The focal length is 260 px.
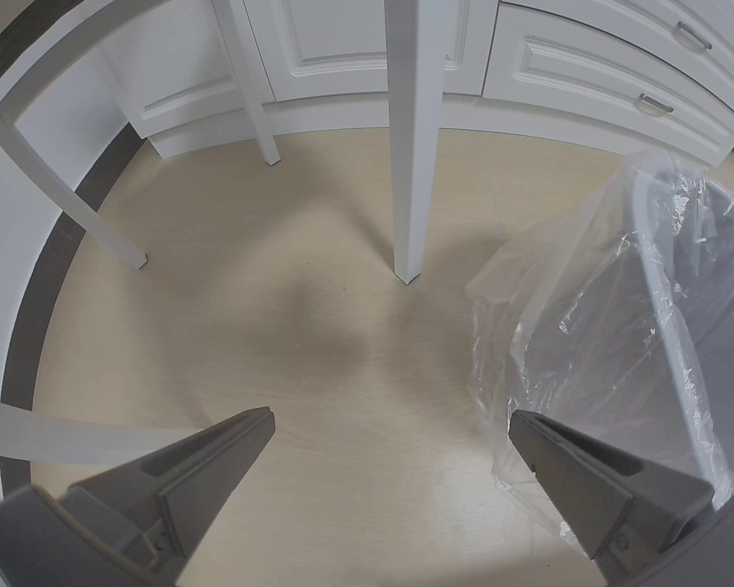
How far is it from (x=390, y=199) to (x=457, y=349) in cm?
25.5

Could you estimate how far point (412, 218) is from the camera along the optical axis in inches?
8.65

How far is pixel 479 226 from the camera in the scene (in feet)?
1.203

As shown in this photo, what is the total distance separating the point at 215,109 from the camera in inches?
17.27

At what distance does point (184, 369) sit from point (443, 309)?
366 millimetres

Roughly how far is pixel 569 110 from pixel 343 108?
46.6 centimetres

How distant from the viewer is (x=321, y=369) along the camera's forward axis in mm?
305

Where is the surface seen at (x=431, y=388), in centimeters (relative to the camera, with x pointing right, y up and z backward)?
(7.3, -10.9, -28.2)

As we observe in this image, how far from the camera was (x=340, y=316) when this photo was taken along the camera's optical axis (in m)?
0.331

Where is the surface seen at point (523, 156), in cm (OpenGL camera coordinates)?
(30.9, 27.4, -42.6)

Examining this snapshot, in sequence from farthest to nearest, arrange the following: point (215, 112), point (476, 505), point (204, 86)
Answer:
1. point (215, 112)
2. point (204, 86)
3. point (476, 505)

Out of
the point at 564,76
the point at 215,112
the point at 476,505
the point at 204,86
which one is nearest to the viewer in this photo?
the point at 476,505

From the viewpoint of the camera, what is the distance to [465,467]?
0.791ft

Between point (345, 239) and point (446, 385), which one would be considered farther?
point (345, 239)

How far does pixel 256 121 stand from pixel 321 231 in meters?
0.241

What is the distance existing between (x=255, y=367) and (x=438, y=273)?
0.267m

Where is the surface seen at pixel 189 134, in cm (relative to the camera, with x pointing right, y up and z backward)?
(-44.0, 38.1, -50.5)

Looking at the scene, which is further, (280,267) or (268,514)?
(280,267)

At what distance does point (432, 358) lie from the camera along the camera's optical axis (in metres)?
0.296

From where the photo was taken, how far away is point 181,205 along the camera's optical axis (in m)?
0.468

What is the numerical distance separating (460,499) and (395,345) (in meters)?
0.193

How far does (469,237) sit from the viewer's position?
35.9 cm
